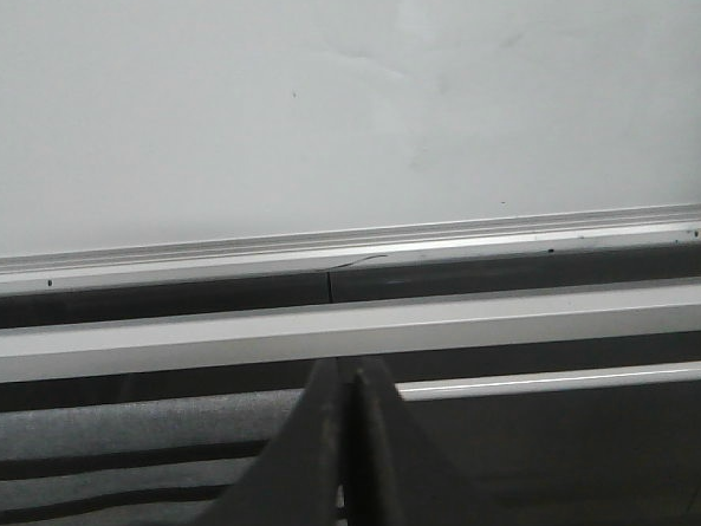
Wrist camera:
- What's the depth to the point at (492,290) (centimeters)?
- Approximately 29.9cm.
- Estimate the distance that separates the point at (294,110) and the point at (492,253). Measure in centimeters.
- Looks like 11.3cm.
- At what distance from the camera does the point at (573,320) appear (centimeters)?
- Its depth is about 29.7cm.
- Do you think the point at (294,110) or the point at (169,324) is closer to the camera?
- The point at (294,110) is the nearer one.
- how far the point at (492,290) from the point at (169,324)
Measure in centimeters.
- 16.7cm or so.
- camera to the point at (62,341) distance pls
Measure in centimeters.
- It's roughly 30.1cm from the lens.
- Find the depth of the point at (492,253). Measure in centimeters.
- About 27.1cm.
